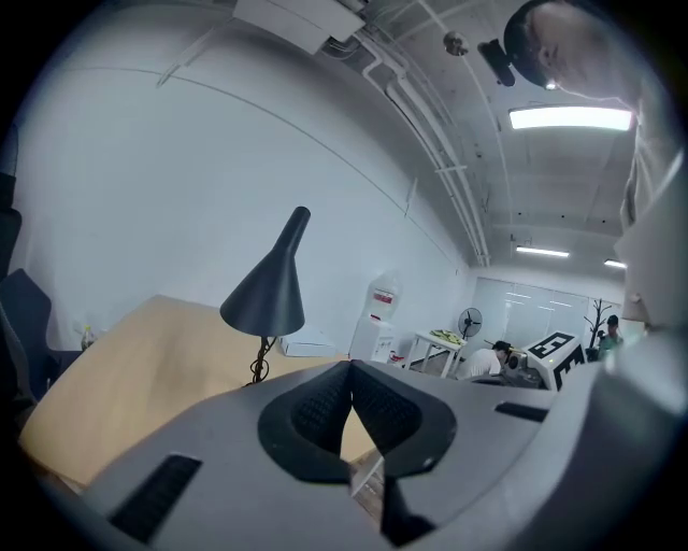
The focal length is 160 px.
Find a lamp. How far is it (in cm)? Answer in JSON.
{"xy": [266, 299], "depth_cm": 22.7}
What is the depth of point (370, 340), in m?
1.44
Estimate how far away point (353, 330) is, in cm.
157.6
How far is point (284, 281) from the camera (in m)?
0.26
